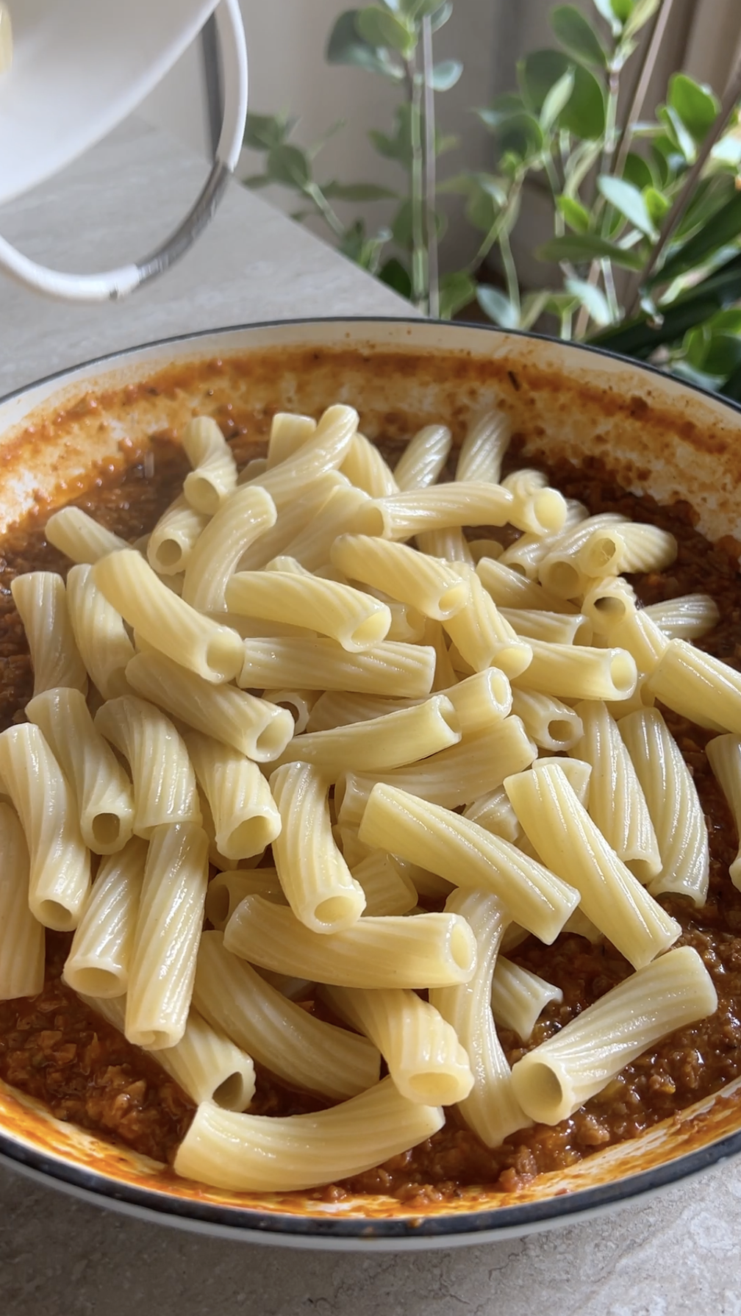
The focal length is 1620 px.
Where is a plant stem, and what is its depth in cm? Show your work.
Location: (431, 171)
Endpoints: (428, 16), (433, 319)
Size in pixels = √((433 − 428)² + (319 − 16)²) = 303 px
Physical size ≈ 12.2 cm
Depth = focal length × physical size / size in pixels = 1620 × 12.2 / 303 = 65.2 cm
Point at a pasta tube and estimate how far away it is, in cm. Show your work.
Location: (303, 1141)
Endpoints: (174, 1165), (442, 1120)
Size in pixels = √((442 − 174)² + (1165 − 1120)²) = 272 px
Physical size ≈ 5.4 cm
Depth = focal length × physical size / size in pixels = 1620 × 5.4 / 272 = 32.2 cm
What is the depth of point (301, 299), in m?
0.529
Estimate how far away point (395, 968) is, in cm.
33.2
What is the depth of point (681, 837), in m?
0.360
